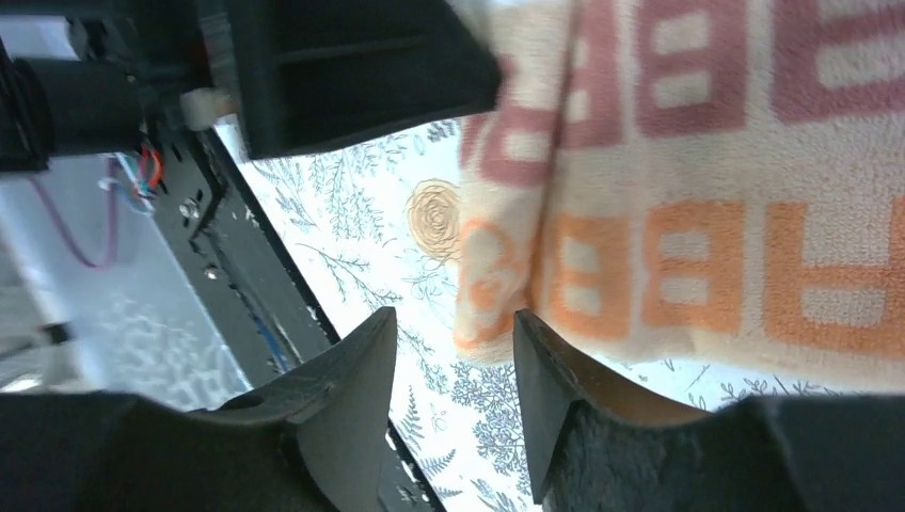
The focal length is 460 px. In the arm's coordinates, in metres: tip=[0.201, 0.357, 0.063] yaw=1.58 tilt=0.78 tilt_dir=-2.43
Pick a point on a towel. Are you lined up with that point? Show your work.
Towel: pixel (683, 157)
Spot straight below the gripper: (491, 291)
Gap right in the picture ~ 0.055 m
Gap up in the picture ~ 0.049 m
Picture right, in the arm's axes = (cos(yaw), sin(yaw)) = (cos(1.58), sin(1.58)) = (-0.009, 1.000)
Picture up, in the arm's axes = (-sin(yaw), cos(yaw)) = (-1.000, -0.009)
Move = gap right * picture right + gap up * picture up = 0.055 * (-0.009, 1.000) + 0.049 * (-1.000, -0.009) = (-0.049, 0.055) m
Target = tip + move = (0.201, 0.357) + (-0.049, 0.055) = (0.152, 0.412) m
Length of the move = sqrt((-0.049)**2 + 0.055**2) = 0.074 m
Lined up (within 0.02 m)? 0.074 >= 0.02, so no
